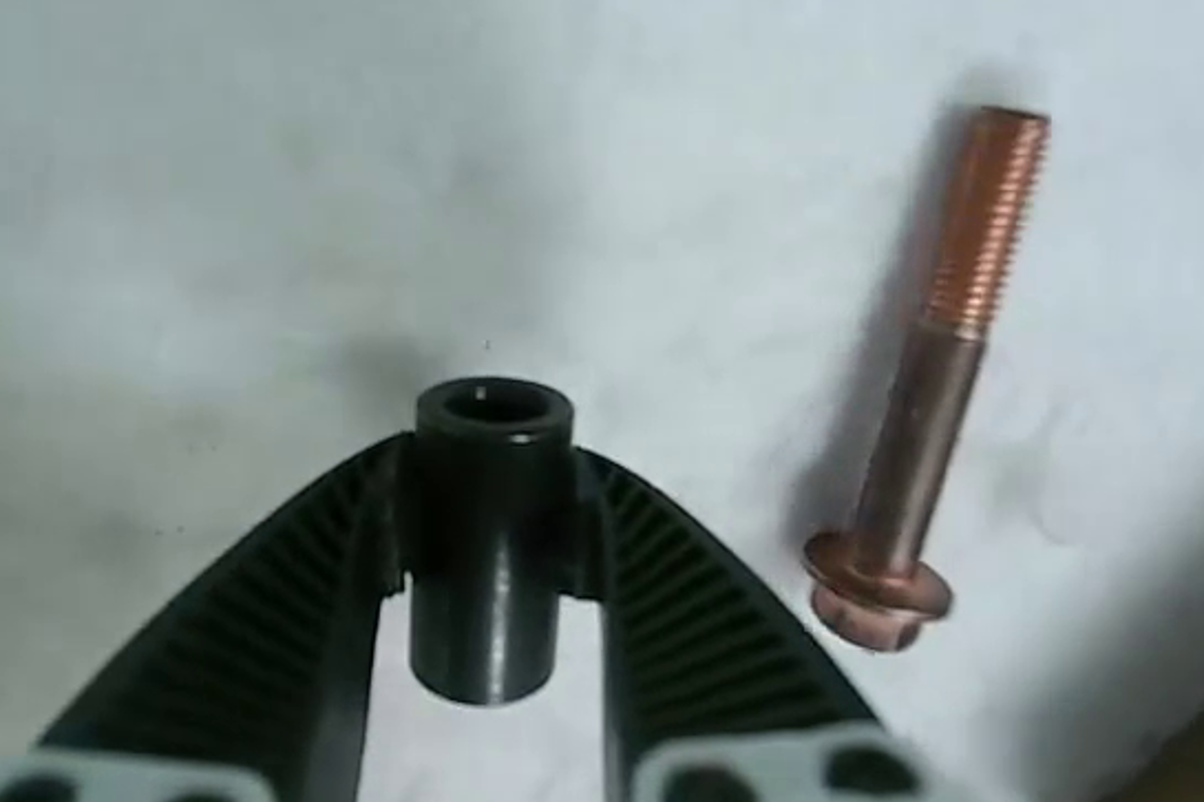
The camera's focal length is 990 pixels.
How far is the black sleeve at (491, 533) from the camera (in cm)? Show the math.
True size ≈ 4.1 cm
Edges: (474, 379), (511, 702)
Size in pixels = √((511 - 474)² + (702 - 379)²) = 325 px
Depth = focal length × true size / size in pixels = 990 × 4.1 / 325 = 12.5 cm
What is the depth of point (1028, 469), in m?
0.140
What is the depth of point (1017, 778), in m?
0.155
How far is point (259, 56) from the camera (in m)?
0.127
